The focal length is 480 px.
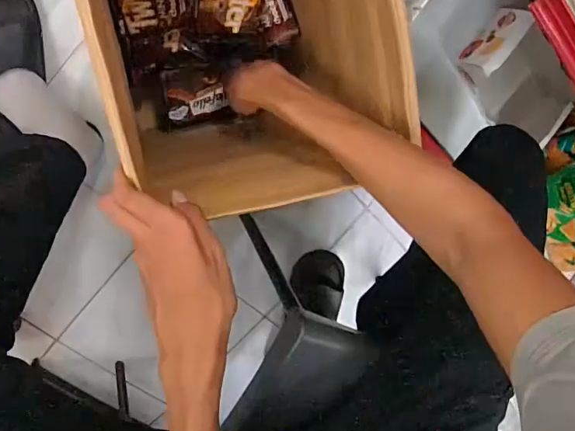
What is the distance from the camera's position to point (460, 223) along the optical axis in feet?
1.15

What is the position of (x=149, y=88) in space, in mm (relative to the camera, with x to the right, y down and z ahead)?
(-210, -200, 704)

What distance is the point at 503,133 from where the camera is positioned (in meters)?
0.60

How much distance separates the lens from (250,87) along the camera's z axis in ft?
1.63

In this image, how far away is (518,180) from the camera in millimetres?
582

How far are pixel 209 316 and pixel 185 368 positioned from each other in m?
0.04

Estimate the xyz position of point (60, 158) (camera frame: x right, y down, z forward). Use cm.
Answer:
(-30.9, -8.1, 60.2)

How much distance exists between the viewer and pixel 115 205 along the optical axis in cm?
37.8

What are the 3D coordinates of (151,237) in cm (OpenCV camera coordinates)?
(-11.0, 1.8, 37.6)

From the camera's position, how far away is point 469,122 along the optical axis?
75.9 centimetres

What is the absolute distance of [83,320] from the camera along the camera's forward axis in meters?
0.86

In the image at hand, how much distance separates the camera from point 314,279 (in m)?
0.95

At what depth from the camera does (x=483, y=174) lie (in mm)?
606
